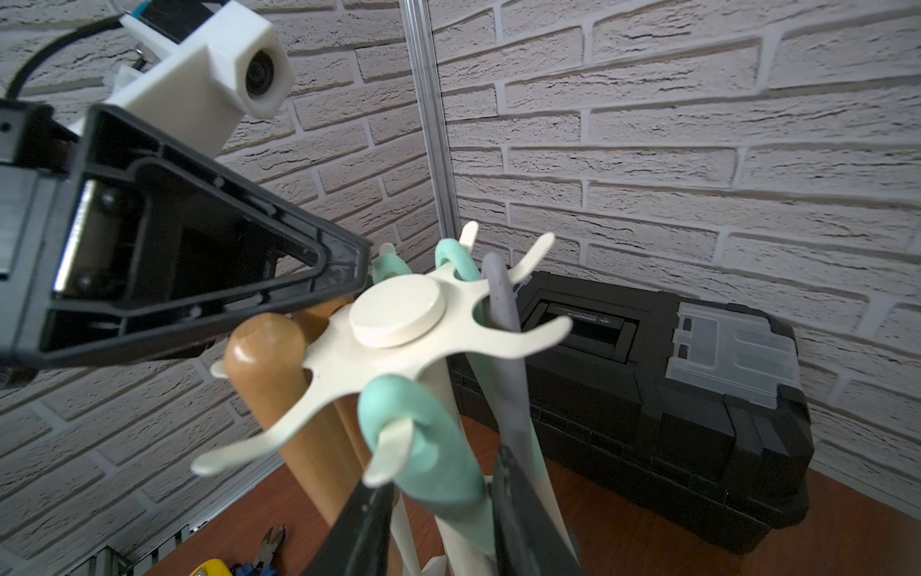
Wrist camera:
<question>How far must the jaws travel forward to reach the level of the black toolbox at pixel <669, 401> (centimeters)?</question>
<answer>16.4</answer>
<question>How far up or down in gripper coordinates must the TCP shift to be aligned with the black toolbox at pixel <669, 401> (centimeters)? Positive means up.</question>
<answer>-13.9</answer>
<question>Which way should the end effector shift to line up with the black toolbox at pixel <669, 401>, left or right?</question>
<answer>right</answer>
